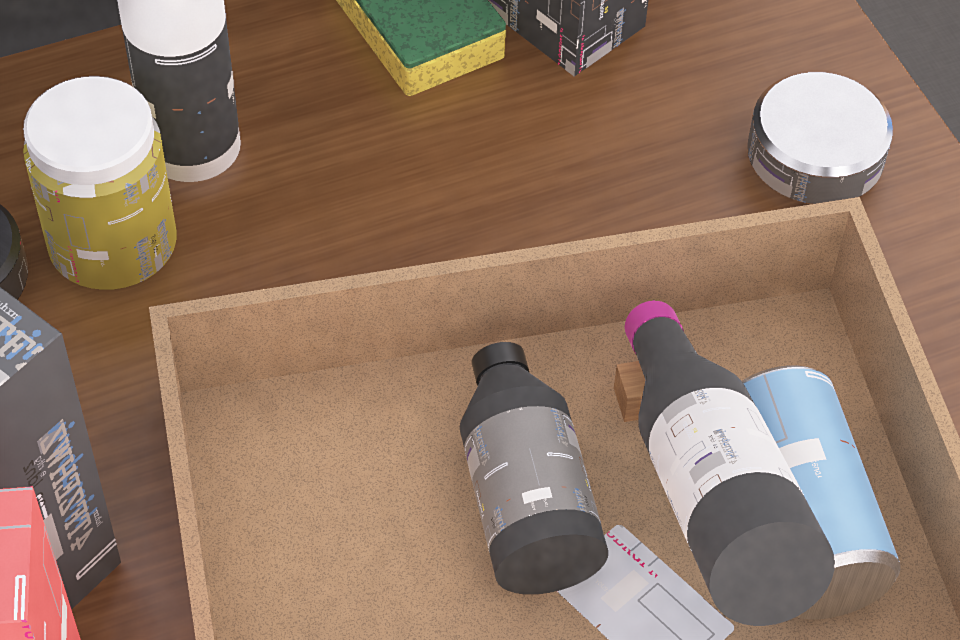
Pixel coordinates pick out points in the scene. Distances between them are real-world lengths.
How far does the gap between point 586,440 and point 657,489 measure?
0.049 metres

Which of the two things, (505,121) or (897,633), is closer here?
(897,633)

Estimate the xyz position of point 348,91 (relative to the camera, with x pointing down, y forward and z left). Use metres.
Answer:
(-0.145, 1.263, 0.083)

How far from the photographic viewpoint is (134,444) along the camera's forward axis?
3.626 ft

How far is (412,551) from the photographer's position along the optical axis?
1.065m

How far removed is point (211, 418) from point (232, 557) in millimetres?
90

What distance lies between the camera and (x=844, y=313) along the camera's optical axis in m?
1.154

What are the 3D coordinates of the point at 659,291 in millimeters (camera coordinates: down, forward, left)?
(-16, 1141, -103)

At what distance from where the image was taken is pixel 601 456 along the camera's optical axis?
110.3cm

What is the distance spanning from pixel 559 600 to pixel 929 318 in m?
0.291

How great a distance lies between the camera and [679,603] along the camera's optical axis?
1049 mm

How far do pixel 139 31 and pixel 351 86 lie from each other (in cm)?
18.5

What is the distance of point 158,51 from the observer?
112.5cm

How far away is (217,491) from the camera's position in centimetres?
108.5

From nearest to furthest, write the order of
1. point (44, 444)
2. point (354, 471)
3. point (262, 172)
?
point (44, 444), point (354, 471), point (262, 172)

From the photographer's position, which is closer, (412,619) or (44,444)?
(44,444)

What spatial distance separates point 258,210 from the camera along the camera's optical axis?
1.205 meters
